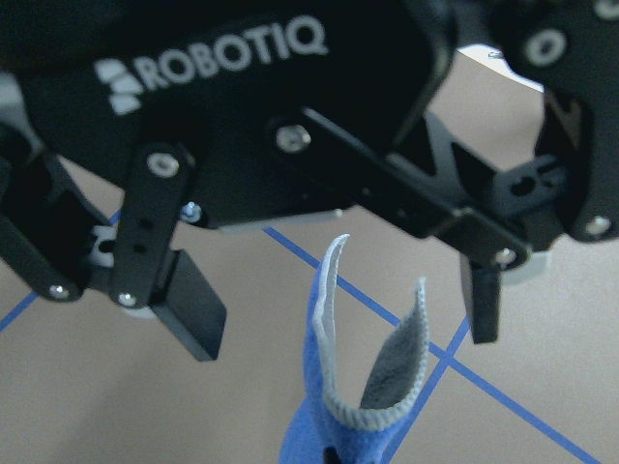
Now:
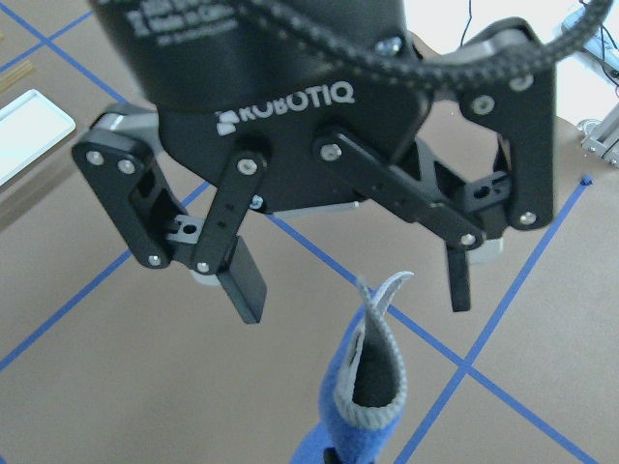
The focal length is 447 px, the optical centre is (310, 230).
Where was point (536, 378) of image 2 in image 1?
[519, 367]
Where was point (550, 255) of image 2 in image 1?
hidden
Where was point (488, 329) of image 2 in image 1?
hidden
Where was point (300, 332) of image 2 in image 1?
[270, 331]
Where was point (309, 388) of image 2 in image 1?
[281, 391]
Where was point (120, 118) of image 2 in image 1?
out of view
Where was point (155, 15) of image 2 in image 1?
out of view
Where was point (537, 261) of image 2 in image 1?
hidden
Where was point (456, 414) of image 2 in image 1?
[438, 409]
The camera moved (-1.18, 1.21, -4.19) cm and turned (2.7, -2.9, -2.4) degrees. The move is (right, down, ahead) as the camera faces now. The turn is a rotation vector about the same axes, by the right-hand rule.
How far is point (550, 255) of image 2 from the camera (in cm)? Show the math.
Same point in image 1: hidden, so can't triangulate
Estimated depth ≈ 57.2 cm
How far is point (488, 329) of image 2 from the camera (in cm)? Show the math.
Same point in image 1: hidden, so can't triangulate
Estimated depth ≈ 52.9 cm
